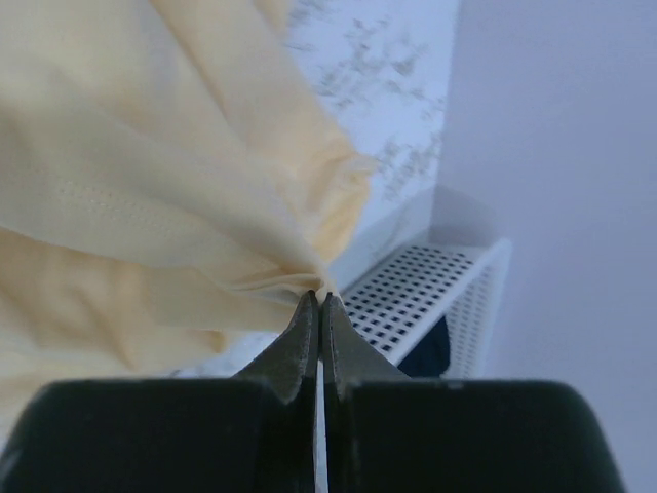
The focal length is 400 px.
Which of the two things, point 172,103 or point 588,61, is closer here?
point 172,103

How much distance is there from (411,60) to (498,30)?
0.09 m

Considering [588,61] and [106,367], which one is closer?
[106,367]

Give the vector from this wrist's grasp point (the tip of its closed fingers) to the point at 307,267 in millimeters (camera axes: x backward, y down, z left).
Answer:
(-17, -13, 6)

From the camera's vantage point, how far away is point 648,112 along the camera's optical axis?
1.012 ft

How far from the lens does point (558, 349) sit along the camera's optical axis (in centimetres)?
44.1

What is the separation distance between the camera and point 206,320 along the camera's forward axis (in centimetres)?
18.8

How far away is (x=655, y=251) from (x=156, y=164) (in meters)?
0.40

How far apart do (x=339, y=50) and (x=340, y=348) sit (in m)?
0.25

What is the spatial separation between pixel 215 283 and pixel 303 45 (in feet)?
0.56

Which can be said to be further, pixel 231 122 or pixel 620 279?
pixel 620 279

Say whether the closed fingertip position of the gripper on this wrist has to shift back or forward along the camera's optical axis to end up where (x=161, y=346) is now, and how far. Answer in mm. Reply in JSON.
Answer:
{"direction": "forward", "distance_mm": 45}

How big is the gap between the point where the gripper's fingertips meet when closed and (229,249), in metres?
0.05

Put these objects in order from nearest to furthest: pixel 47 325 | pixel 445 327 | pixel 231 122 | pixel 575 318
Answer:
pixel 47 325, pixel 231 122, pixel 575 318, pixel 445 327

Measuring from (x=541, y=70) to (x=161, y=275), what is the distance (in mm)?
356

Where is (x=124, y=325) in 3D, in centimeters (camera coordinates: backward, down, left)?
(-18.3, 3.6, 9.3)

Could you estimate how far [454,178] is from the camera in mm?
453

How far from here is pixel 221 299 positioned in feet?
0.61

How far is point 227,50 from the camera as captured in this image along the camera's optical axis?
0.584 feet

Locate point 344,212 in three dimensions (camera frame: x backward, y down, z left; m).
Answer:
(-0.305, -0.027, -0.014)

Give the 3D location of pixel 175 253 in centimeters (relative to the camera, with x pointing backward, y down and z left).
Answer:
(-17.4, 0.2, 6.6)

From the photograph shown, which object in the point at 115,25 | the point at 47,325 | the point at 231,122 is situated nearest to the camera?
the point at 115,25

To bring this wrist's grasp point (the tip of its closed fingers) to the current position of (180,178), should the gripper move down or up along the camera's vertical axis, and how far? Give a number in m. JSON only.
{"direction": "up", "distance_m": 0.049}

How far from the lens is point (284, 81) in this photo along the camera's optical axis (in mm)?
208

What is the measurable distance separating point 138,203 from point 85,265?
0.04m

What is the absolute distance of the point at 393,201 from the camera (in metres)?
0.41

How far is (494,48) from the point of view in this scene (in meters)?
0.37
